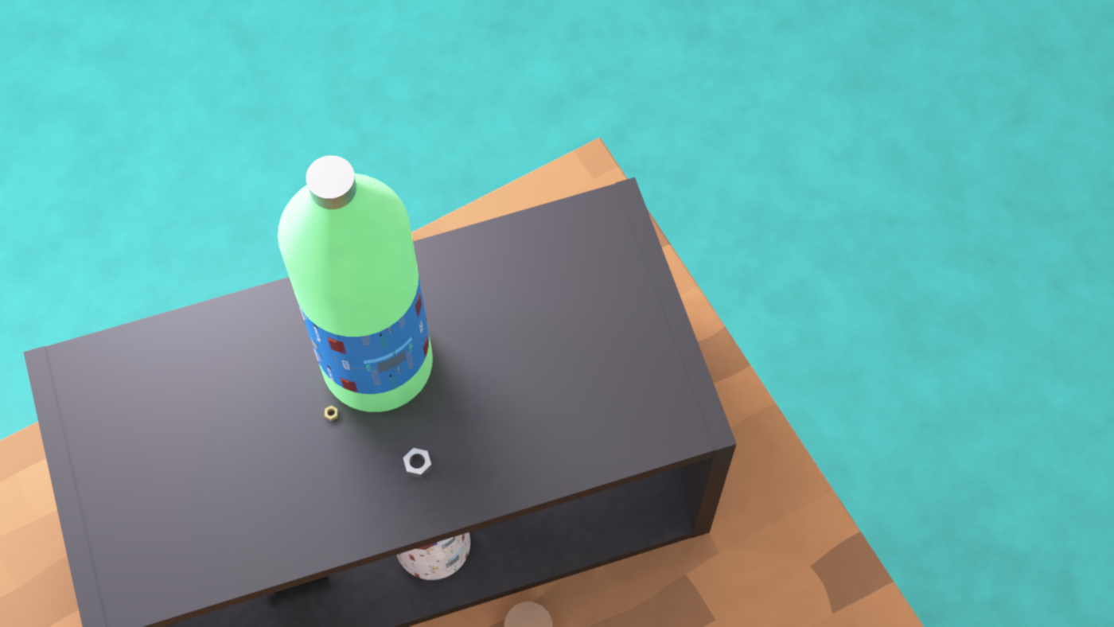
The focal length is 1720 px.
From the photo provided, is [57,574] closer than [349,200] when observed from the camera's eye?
No

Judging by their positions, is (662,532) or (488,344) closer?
(488,344)

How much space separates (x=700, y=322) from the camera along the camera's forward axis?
5.403 ft

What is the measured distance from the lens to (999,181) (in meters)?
2.488

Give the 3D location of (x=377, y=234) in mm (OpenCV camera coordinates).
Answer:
(-117, -51, 1118)

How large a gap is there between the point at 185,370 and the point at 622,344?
0.347 m

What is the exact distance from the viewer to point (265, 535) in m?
1.306

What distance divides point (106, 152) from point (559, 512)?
122.6cm

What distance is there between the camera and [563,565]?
5.039 ft

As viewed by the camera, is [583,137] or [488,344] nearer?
[488,344]

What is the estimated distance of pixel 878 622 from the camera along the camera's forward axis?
5.031 ft

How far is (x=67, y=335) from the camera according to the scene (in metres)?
2.390

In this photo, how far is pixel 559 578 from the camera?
154.7 cm

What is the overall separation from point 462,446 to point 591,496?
0.258m

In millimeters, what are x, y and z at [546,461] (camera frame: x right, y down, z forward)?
(-8, 115, 1329)

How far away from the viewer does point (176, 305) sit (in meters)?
2.408

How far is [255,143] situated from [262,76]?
113 mm

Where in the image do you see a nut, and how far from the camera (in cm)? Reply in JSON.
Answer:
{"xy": [415, 455], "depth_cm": 132.5}
